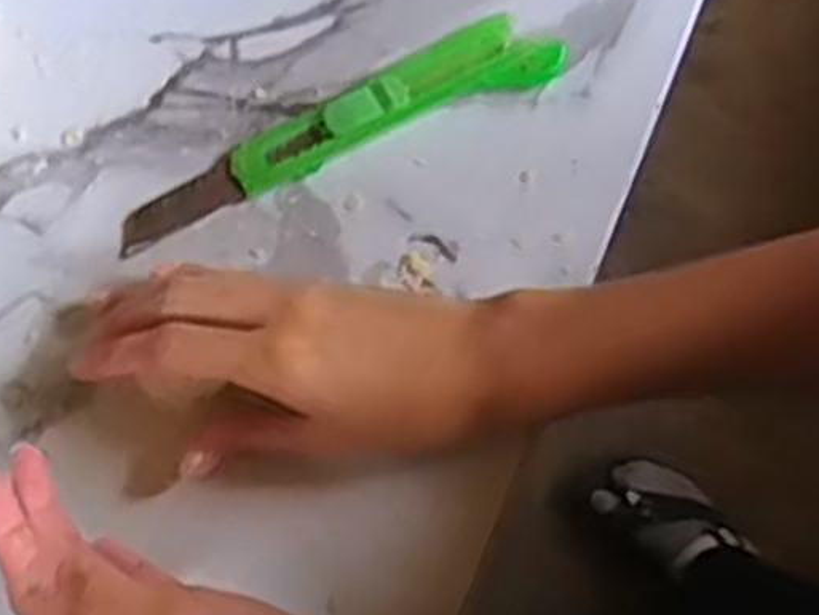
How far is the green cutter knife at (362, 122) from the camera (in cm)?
49.4
